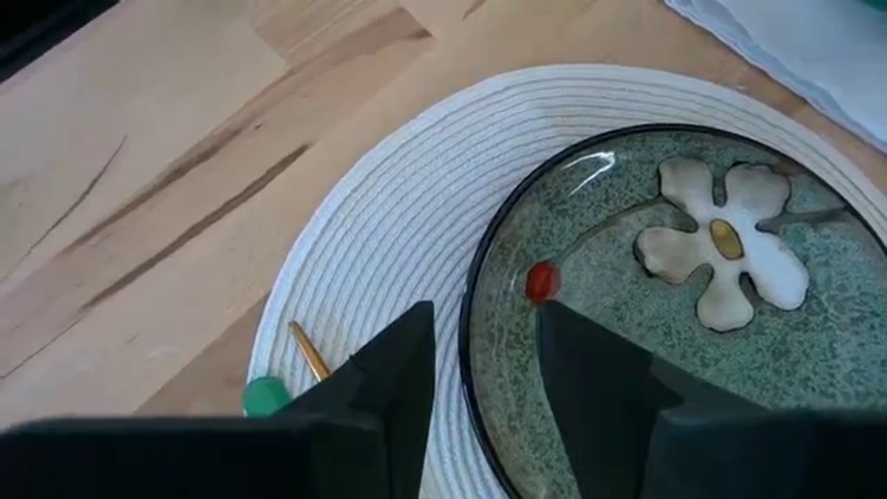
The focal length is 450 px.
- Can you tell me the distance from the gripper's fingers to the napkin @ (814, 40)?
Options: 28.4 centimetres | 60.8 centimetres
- 28.4 centimetres
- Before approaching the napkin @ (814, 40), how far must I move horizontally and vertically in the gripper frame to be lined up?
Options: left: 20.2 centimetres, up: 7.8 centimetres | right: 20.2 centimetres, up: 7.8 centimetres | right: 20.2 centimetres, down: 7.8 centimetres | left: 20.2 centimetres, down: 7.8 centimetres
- right: 20.2 centimetres, up: 7.8 centimetres
